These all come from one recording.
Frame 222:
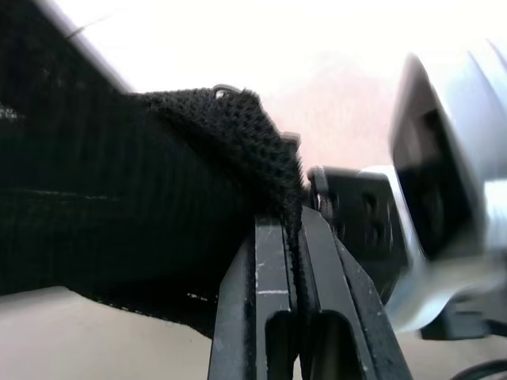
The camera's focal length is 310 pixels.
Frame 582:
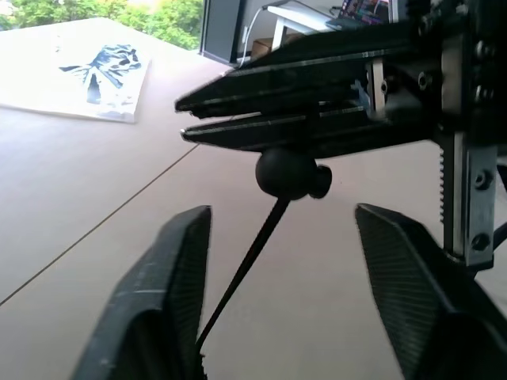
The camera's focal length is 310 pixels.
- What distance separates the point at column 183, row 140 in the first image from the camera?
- Looks like 78 mm.
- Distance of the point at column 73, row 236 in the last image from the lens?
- Roughly 237 mm from the viewpoint.
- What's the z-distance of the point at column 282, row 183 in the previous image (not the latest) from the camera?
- Estimated at 80 mm.
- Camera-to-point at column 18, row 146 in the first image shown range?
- Maybe 61 mm.
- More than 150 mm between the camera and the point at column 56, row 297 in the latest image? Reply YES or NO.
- YES.
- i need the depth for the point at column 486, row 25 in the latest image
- Roughly 84 mm from the viewpoint.
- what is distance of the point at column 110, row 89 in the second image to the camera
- Somewhere near 417 mm.
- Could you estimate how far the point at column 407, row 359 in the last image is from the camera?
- Roughly 70 mm.
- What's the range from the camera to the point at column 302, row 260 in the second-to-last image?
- About 68 mm from the camera.
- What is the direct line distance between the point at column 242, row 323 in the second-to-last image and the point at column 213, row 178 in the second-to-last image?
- approx 36 mm
